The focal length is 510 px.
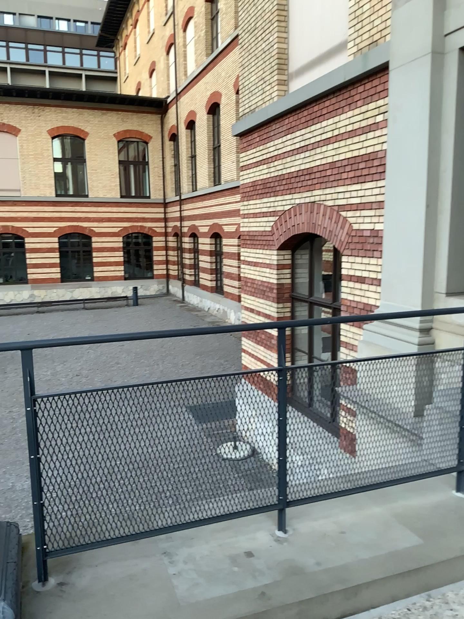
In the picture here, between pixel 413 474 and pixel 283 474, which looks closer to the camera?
pixel 283 474

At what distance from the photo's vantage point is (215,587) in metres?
2.06

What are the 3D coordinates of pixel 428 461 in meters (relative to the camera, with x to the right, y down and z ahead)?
(1.05, 0.85, 2.73)

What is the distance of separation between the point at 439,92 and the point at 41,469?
13.3ft

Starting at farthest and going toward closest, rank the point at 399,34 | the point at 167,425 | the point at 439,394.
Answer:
the point at 399,34
the point at 439,394
the point at 167,425

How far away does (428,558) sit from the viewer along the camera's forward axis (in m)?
2.25

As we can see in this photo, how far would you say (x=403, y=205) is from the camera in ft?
14.8

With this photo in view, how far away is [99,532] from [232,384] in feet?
2.72

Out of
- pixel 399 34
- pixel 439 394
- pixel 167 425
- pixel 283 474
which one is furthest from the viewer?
pixel 399 34

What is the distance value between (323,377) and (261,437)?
41 centimetres

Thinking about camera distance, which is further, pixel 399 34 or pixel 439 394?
pixel 399 34

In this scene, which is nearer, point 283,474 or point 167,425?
point 167,425

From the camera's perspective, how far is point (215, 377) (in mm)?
2232

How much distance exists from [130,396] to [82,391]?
0.20 meters

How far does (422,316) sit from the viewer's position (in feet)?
14.3

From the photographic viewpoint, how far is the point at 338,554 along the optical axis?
2.26 m

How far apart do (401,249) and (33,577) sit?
149 inches

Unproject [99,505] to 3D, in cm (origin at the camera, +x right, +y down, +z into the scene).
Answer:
(-55, 85, 214)

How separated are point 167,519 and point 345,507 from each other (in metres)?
0.95

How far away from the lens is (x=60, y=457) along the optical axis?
2059 mm

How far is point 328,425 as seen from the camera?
2.47m

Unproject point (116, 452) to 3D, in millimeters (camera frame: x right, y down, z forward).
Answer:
(-478, 621, 2127)

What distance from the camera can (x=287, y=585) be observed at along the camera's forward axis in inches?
81.3
